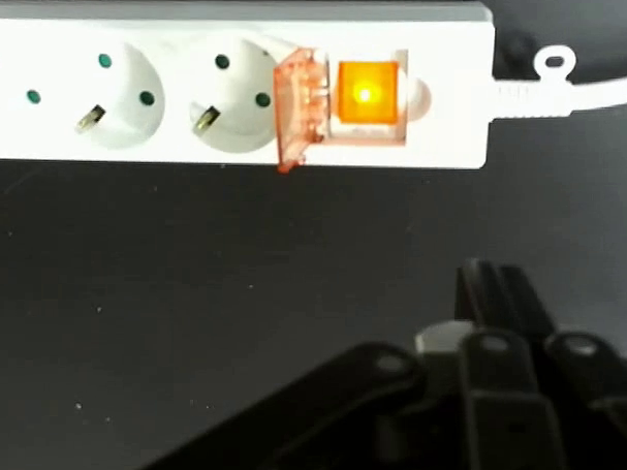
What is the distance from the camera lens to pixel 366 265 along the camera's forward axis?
1.054 ft

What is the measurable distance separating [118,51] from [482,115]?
128mm

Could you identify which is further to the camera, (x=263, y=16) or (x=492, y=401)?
(x=263, y=16)

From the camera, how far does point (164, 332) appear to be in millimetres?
352

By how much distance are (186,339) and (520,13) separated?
20.2cm

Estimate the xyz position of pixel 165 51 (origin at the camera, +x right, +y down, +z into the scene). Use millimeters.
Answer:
(-49, -62, 257)

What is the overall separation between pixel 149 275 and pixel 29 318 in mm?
66

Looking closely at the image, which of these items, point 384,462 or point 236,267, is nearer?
point 384,462

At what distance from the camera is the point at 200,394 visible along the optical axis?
36.4 cm

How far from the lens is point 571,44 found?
27.0cm

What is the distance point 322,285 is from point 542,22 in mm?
140

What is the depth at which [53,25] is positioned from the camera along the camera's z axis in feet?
0.85

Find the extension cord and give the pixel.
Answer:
[44,85]

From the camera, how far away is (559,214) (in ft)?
0.98

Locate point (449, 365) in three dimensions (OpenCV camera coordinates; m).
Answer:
(0.024, 0.023, 0.130)

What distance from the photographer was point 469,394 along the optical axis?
4.30 inches

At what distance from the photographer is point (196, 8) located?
26.7 centimetres
